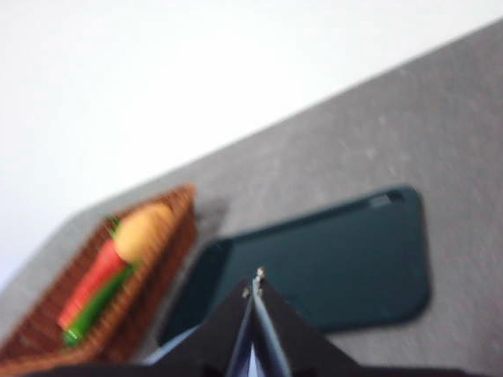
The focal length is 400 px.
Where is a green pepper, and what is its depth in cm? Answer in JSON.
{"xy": [78, 329], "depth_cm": 44.3}
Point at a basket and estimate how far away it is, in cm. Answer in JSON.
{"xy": [34, 347], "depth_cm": 48.1}
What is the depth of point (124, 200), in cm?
91.7
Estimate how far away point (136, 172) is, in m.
0.929
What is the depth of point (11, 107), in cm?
87.8
